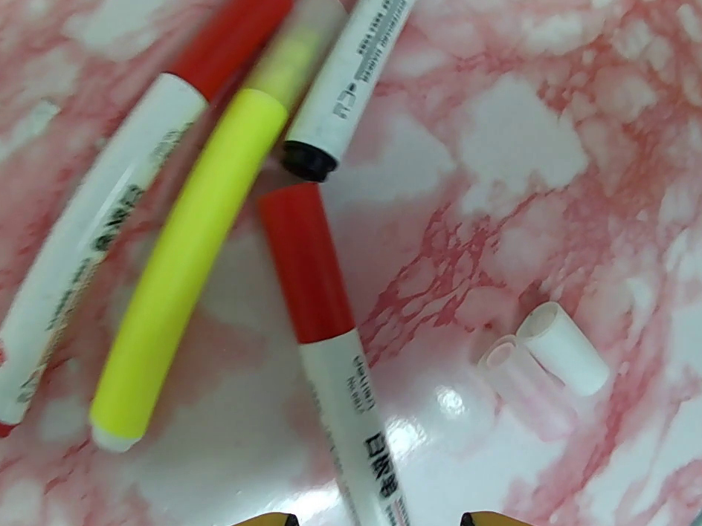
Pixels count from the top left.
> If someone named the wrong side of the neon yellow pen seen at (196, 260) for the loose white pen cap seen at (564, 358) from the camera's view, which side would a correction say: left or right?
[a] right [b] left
a
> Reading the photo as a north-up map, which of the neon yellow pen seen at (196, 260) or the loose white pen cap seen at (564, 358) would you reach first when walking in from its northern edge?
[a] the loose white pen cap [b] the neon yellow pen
b
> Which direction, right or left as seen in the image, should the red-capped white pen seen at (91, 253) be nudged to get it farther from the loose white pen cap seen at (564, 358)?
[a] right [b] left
b
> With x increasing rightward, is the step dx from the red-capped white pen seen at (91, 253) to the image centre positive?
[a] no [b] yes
b
